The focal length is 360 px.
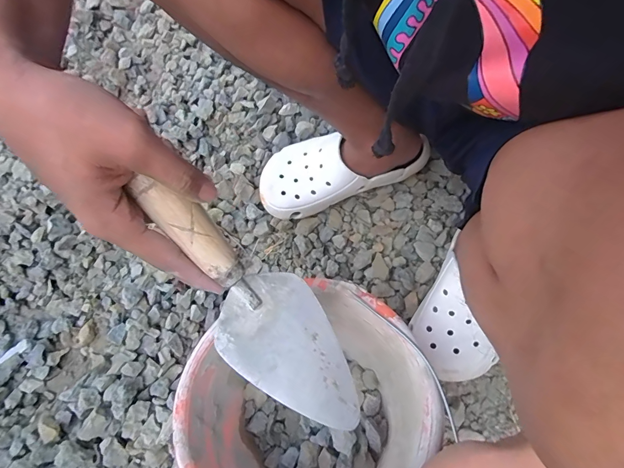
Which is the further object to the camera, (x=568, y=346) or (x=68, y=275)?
(x=68, y=275)

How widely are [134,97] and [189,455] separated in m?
0.62

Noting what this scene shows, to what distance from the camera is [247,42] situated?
0.27 m

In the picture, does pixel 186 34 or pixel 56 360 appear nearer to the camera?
pixel 56 360

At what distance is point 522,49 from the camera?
150 mm

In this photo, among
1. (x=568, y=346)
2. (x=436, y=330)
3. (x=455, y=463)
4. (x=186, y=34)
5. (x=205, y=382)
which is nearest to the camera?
(x=568, y=346)

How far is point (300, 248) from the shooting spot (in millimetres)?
568

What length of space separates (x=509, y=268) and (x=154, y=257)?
199mm

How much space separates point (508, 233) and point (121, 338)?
1.743 feet

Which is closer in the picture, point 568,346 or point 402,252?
point 568,346

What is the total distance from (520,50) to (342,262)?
1.435 ft

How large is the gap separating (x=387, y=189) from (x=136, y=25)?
0.60m

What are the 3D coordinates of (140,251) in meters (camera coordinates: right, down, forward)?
(-0.106, 0.011, 0.226)

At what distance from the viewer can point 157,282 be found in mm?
531

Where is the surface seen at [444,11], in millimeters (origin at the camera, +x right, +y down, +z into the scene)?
(52, -88, 143)

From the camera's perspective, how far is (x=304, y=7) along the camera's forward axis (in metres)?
0.25

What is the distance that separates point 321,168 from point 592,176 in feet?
1.37

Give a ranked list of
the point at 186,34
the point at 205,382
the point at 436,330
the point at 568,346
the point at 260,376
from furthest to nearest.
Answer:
the point at 186,34 → the point at 436,330 → the point at 205,382 → the point at 260,376 → the point at 568,346

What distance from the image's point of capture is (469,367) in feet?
1.44

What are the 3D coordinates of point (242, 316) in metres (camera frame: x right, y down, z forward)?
(-0.058, 0.070, 0.306)

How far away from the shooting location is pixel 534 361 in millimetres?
116

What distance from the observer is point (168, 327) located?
1.655 feet

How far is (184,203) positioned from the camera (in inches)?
9.19
